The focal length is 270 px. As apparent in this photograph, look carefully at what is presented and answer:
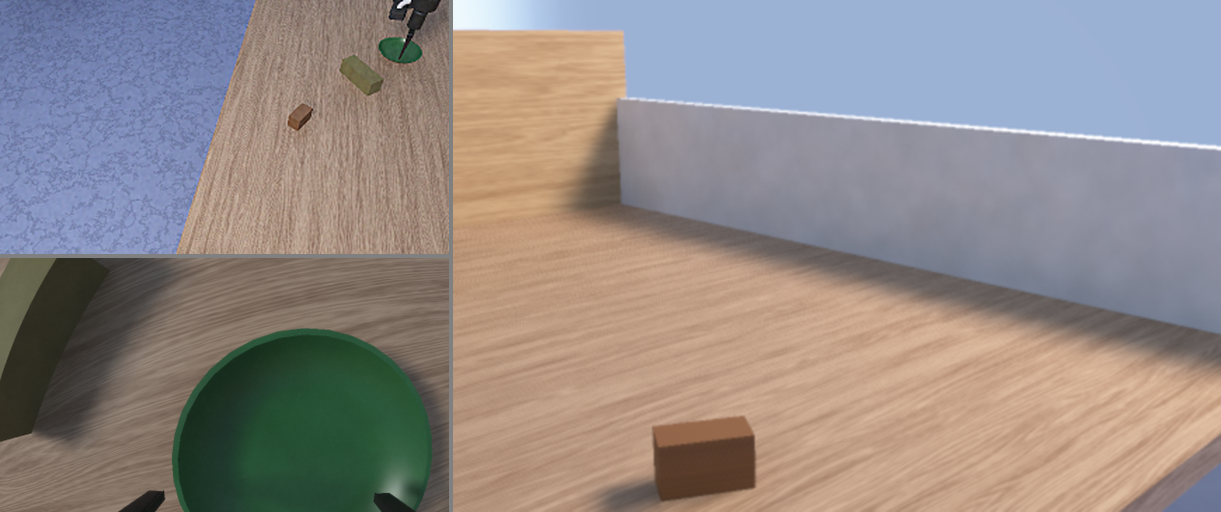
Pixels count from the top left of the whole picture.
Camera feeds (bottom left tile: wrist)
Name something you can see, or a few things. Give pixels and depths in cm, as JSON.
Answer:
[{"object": "block", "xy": [26, 333], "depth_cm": 12.1}, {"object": "bowl", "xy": [300, 454], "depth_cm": 13.4}]

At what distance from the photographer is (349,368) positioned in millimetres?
121

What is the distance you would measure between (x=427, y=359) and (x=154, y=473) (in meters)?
0.17

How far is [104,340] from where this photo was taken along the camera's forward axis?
0.506ft

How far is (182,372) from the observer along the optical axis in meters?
0.15

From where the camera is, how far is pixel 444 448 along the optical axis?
0.12 m

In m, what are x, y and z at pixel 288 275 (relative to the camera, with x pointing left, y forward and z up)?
(-0.032, 0.139, 0.061)

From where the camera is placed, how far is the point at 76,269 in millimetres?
128

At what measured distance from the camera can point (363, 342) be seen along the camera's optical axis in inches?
4.30

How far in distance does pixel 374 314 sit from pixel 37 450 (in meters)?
0.24

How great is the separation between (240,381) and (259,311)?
0.04m

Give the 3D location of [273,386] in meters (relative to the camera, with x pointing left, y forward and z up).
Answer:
(-0.024, 0.133, -0.001)

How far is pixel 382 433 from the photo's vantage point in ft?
0.40

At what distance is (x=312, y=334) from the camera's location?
11.3cm

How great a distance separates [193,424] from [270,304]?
0.241 ft
